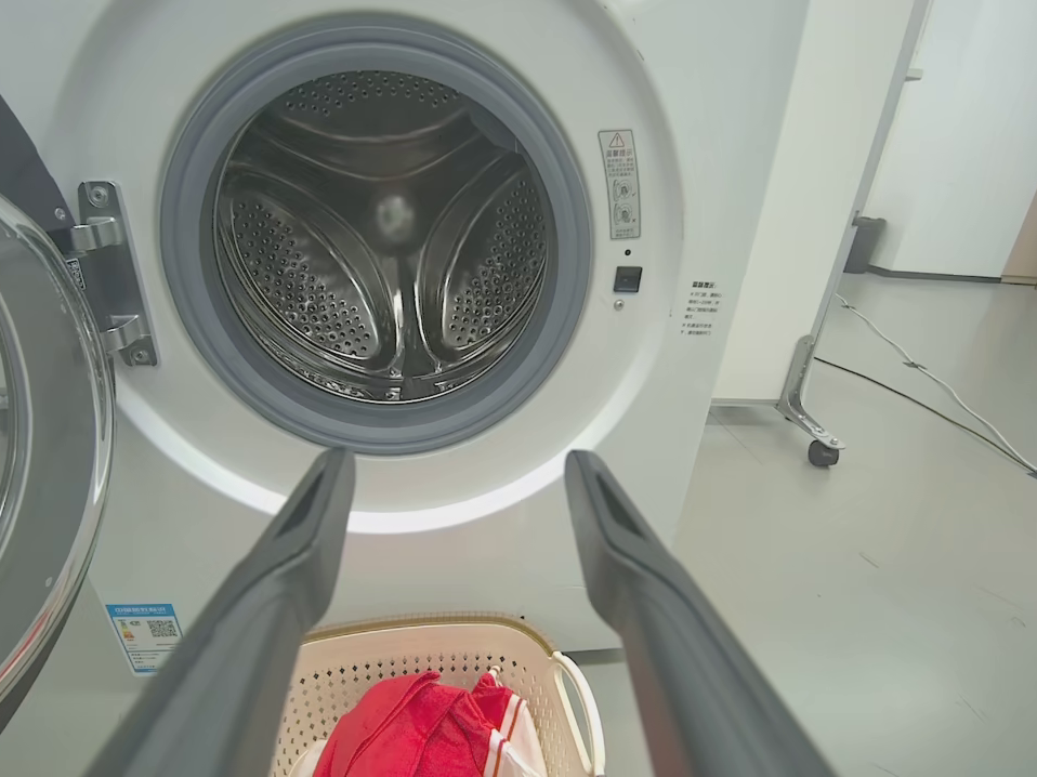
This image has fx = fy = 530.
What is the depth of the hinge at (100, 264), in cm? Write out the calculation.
Actual size ≈ 13.0 cm
Opposite edges: (82, 183), (123, 363)
Apparent size = √((123 − 82)² + (363 − 183)²) = 185 px
Depth = focal length × actual size / apparent size = 530 × 13.0 / 185 = 37.2 cm
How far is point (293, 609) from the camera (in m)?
0.075
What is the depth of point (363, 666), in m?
0.471
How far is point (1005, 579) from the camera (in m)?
0.750
